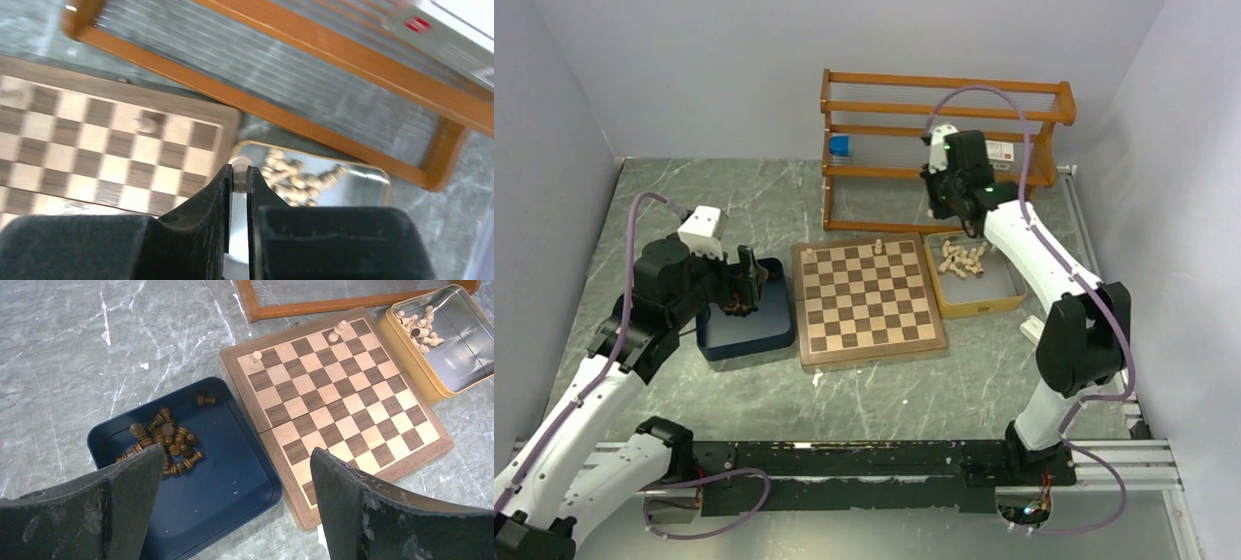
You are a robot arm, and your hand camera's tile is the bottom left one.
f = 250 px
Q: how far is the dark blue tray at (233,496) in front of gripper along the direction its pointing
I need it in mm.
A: about 59mm
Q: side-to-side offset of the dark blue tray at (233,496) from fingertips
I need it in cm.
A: 1.2cm left
